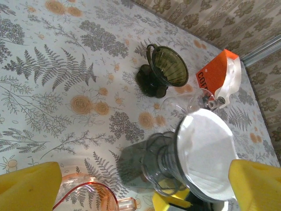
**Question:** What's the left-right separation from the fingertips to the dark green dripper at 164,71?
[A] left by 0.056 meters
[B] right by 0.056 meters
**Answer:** B

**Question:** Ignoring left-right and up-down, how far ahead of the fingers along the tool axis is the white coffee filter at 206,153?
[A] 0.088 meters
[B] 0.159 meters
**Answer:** A

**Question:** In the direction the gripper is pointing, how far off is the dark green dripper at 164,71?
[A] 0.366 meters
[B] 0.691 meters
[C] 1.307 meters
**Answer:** A

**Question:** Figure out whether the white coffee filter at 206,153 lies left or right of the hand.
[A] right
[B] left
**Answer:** A

